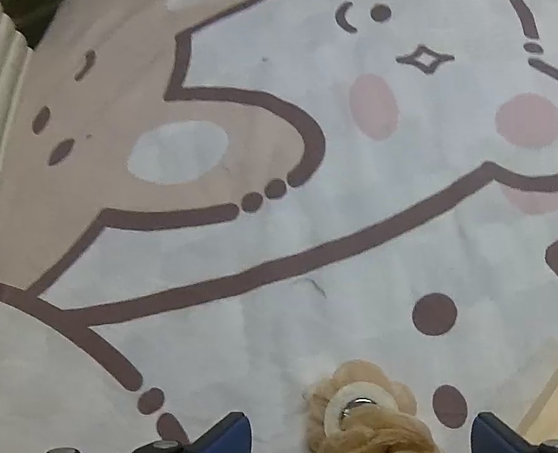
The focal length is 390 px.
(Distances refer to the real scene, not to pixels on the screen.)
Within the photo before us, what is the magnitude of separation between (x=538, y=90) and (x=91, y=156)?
0.272 meters

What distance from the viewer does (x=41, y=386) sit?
18.0 cm

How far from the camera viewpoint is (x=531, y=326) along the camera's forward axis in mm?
151

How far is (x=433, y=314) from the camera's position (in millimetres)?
165

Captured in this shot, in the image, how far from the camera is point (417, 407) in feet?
0.499

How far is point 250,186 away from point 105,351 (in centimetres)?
11.2

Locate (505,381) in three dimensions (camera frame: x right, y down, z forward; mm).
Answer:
(99, 68, 145)

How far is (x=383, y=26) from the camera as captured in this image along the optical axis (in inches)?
9.03

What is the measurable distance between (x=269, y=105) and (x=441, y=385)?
170 millimetres

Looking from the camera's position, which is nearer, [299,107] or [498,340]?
[498,340]

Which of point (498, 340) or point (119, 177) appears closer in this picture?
point (498, 340)

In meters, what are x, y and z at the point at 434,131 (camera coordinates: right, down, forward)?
(0.080, -0.052, 0.196)

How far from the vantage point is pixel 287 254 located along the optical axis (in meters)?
0.185

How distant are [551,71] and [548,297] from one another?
155 millimetres

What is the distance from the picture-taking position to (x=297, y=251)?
7.30 inches

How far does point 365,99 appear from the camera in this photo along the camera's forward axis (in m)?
0.209

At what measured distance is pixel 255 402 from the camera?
16.4 centimetres

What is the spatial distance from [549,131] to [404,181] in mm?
98

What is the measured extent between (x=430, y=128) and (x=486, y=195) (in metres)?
0.047

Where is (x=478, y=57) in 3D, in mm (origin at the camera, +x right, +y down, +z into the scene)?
(117, -110, 209)

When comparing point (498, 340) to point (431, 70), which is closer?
point (498, 340)
